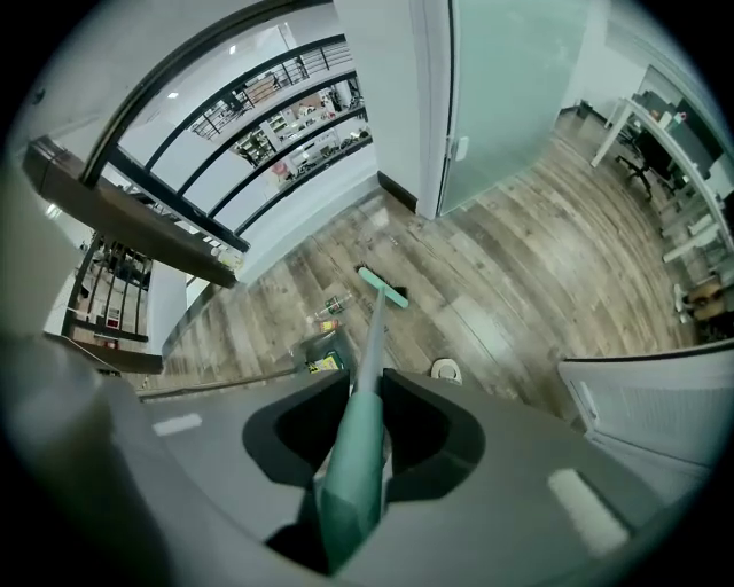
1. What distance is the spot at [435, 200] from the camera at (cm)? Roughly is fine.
~71 cm.
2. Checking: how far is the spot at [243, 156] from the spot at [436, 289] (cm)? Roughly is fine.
~103 cm.
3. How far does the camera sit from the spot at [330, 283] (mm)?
~842 mm.
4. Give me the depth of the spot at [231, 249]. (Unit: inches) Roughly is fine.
~33 in.
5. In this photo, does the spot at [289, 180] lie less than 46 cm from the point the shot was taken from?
No.
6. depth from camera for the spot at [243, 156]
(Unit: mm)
~549 mm.
